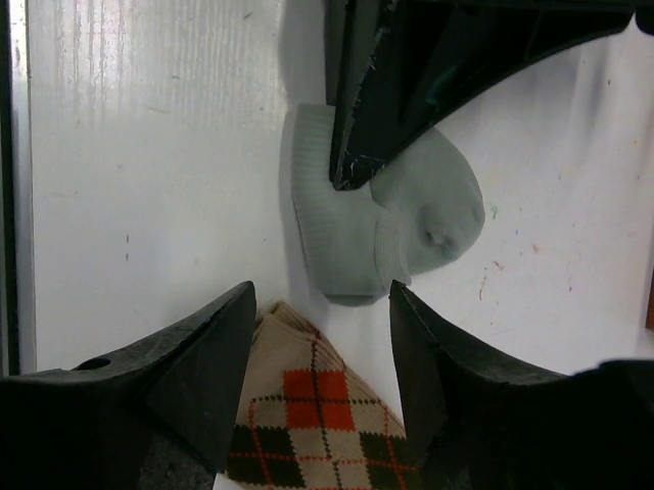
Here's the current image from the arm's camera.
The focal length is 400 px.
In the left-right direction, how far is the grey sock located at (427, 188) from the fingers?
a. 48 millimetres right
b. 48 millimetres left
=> a
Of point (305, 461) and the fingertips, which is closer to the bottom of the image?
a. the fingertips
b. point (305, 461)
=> b
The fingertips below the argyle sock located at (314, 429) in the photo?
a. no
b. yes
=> a
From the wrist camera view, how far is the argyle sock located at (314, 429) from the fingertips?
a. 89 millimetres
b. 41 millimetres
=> a
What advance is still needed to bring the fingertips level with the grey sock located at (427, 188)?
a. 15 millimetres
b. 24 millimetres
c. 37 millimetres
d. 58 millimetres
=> d
